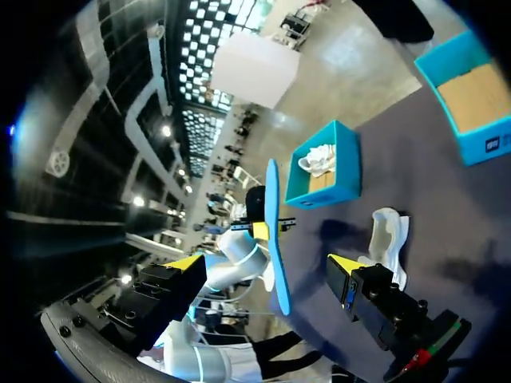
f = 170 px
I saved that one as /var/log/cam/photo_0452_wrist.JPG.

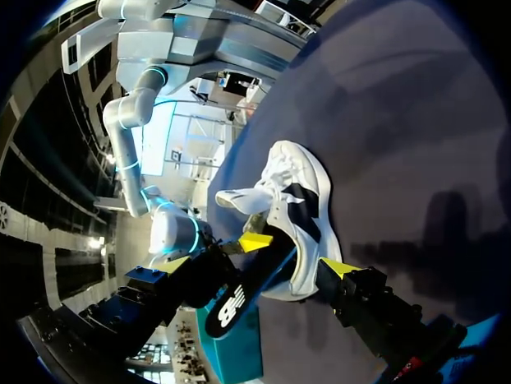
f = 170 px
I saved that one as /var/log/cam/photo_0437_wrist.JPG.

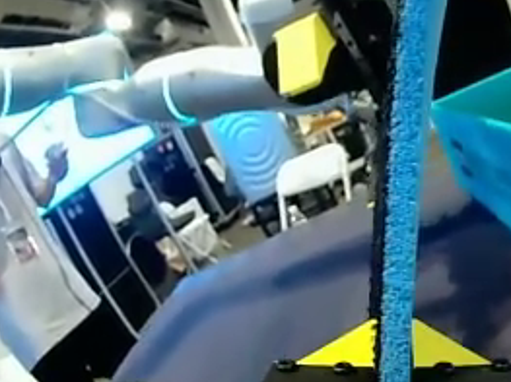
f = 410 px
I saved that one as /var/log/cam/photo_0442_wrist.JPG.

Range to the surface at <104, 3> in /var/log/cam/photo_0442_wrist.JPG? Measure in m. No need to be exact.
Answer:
6.5 metres
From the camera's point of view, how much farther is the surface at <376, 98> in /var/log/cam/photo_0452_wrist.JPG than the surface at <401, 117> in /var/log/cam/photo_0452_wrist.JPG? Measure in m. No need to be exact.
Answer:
1.0 metres
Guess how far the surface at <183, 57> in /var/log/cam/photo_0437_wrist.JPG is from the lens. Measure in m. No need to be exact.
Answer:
0.5 metres
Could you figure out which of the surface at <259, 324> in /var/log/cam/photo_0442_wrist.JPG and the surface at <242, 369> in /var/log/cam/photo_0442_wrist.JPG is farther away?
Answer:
the surface at <259, 324> in /var/log/cam/photo_0442_wrist.JPG
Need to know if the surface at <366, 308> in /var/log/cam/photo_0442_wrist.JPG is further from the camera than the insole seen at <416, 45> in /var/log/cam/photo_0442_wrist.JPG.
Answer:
yes
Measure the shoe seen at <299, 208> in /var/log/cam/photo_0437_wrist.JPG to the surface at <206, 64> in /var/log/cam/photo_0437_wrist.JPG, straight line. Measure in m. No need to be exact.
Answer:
0.8 metres
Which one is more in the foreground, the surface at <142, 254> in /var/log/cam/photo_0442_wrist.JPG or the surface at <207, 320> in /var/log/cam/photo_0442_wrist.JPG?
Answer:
the surface at <207, 320> in /var/log/cam/photo_0442_wrist.JPG
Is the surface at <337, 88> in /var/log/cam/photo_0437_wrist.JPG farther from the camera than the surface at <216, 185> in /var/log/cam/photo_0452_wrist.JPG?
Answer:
no
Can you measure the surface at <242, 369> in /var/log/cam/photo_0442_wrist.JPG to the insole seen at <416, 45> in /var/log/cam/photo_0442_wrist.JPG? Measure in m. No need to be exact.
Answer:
0.4 metres
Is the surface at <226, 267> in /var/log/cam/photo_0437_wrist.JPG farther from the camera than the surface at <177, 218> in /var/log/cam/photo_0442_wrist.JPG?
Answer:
no
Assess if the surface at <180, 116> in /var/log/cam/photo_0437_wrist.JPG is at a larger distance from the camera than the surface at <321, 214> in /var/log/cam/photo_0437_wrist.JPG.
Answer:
yes
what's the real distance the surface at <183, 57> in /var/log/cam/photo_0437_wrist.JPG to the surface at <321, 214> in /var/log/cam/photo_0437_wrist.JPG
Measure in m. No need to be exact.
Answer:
0.7 metres
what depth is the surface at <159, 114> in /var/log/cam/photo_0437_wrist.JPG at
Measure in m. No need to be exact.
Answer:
1.8 metres
